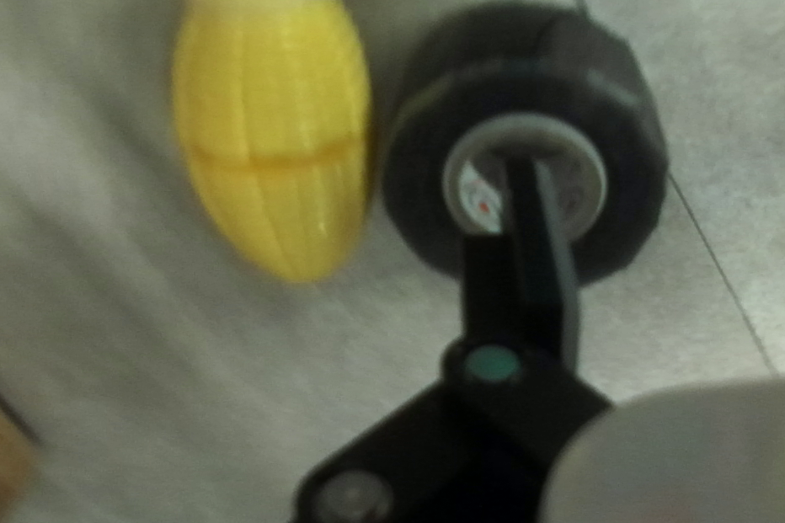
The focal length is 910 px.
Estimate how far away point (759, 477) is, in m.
0.073
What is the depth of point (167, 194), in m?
0.219
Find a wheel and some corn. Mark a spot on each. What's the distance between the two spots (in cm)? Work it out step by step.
Wheel: at (515, 87), depth ≈ 16.4 cm
Corn: at (274, 119), depth ≈ 16.4 cm
Offset across the image ≈ 4.4 cm
Depth offset = 16.4 - 16.4 = 0.0 cm
Straight-line distance = sqrt(offset across the image^2 + depth offset^2) = sqrt(4.4^2 + 0.0^2) = 4.4 cm
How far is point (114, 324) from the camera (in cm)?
24.5
